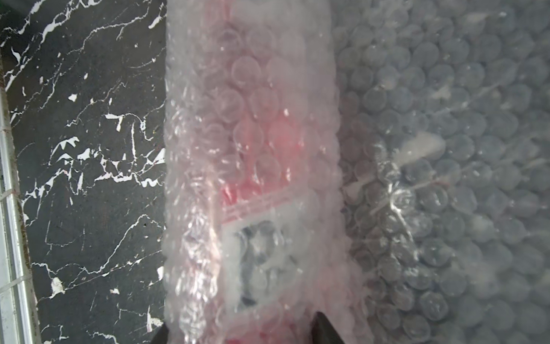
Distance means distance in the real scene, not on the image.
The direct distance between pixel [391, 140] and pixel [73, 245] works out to 22 centimetres.
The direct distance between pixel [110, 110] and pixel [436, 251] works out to 21 centimetres.
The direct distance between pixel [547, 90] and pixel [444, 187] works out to 5 centimetres.
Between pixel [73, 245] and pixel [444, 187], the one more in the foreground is pixel [444, 187].
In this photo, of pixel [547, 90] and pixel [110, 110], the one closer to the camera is pixel [547, 90].
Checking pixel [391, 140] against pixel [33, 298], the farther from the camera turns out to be pixel [33, 298].
